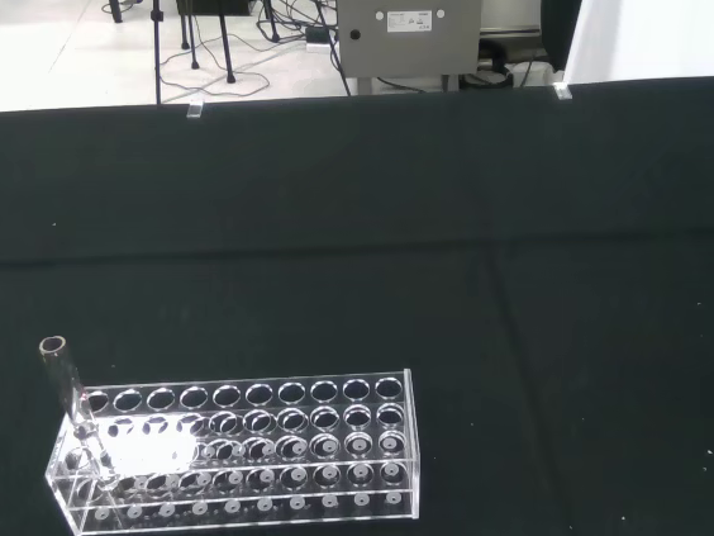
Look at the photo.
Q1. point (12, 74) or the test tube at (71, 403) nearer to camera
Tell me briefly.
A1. The test tube at (71, 403), it seems.

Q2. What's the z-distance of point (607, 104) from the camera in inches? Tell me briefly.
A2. 40.9 inches, roughly.

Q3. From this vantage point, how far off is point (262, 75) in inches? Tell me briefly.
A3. Maybe 109.7 inches.

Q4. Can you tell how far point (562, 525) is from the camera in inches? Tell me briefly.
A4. Depth: 21.9 inches.

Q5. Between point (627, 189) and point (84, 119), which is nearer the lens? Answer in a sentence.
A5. Point (627, 189) is in front.

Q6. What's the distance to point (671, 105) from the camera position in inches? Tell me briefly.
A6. 40.6 inches, roughly.

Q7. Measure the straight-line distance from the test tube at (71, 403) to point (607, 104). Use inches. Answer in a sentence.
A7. It's about 31.4 inches.

